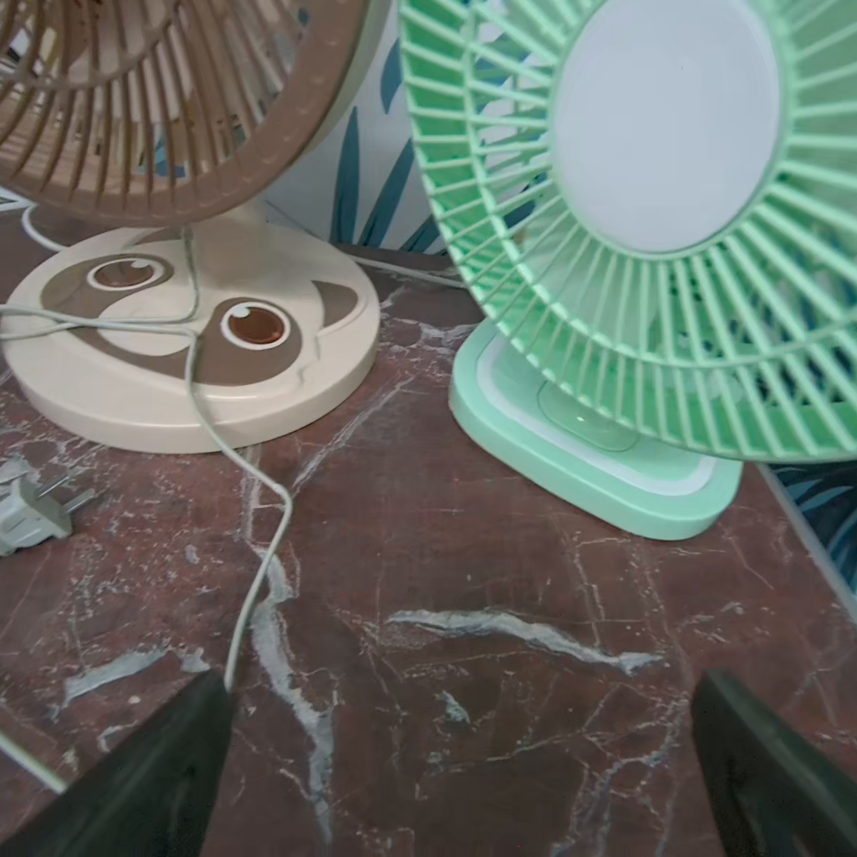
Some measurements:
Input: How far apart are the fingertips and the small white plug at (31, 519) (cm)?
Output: 21.2
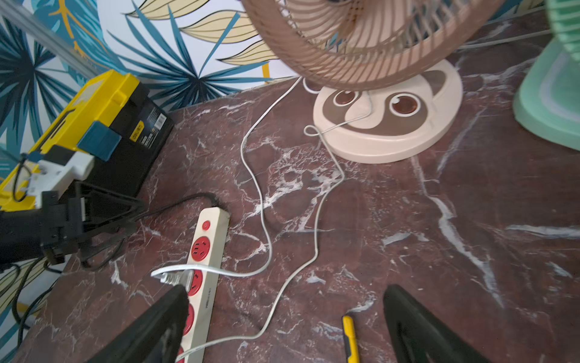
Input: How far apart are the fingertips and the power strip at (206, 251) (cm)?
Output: 26.5
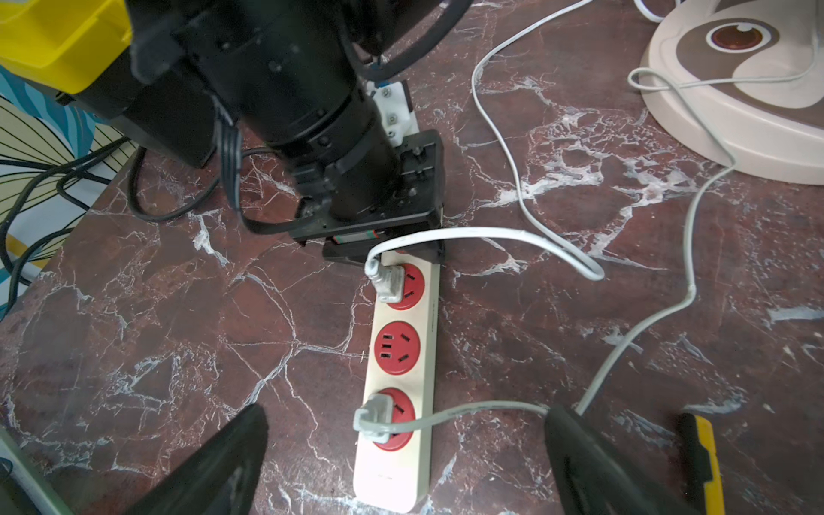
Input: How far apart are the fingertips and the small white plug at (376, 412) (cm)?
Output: 10.6
